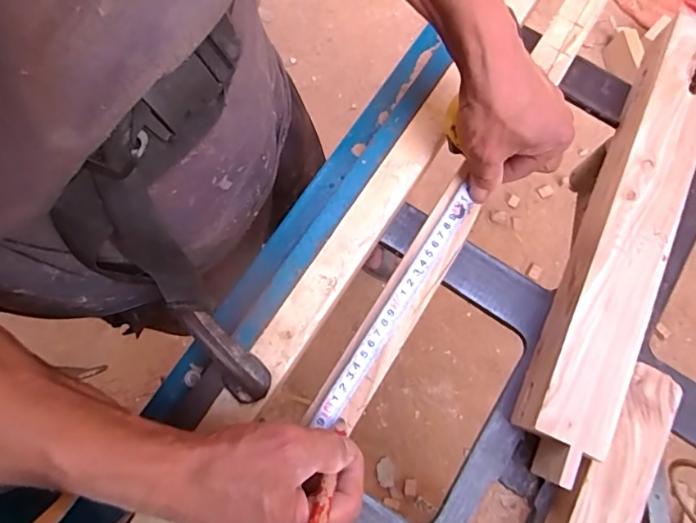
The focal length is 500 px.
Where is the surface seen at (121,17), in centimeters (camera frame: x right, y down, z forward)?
(-9.9, -10.7, 21.7)

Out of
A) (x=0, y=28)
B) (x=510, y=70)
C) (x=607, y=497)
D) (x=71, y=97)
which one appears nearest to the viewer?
(x=0, y=28)

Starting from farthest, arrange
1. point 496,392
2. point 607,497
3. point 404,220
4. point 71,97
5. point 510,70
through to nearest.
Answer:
point 496,392 > point 404,220 > point 607,497 > point 510,70 > point 71,97

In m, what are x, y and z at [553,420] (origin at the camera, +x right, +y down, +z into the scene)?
(0.158, 0.122, 0.382)

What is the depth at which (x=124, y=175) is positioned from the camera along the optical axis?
26.2 cm

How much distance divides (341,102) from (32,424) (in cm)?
130.7

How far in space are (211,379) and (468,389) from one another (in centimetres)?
96.7

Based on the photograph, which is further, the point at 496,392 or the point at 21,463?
the point at 496,392

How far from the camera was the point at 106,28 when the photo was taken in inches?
8.46

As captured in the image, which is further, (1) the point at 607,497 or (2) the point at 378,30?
(2) the point at 378,30

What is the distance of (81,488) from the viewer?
0.277 m

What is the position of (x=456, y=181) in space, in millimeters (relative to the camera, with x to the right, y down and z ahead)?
(96, -71, 431)

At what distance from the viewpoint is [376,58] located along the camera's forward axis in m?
1.439

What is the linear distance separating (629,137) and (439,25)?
240mm

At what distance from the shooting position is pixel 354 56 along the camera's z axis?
4.840ft

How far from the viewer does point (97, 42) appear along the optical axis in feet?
0.704

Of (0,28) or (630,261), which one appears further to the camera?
(630,261)

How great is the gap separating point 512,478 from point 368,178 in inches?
11.54

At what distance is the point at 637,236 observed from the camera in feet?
1.389

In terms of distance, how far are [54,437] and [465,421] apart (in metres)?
1.098

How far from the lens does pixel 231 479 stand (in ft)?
0.919

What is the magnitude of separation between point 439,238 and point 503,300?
3.85 inches

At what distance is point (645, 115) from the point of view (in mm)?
453
